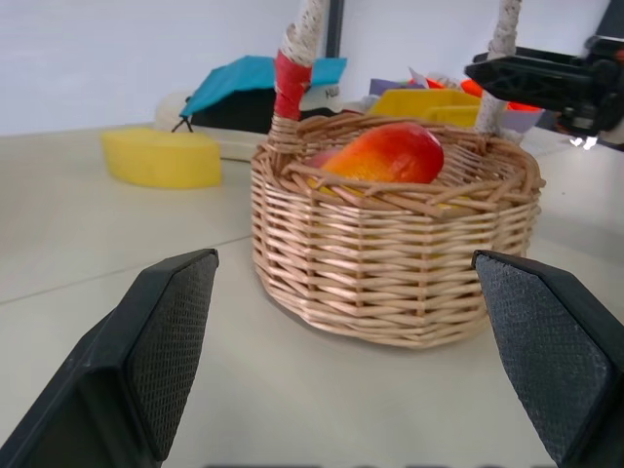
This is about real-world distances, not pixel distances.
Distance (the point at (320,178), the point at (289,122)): 39 mm
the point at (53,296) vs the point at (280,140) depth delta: 42 mm
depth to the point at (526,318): 80 mm
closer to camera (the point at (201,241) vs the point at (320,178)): The point at (320,178)
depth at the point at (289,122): 216 mm
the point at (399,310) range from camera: 219 mm
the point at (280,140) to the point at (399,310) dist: 117 mm
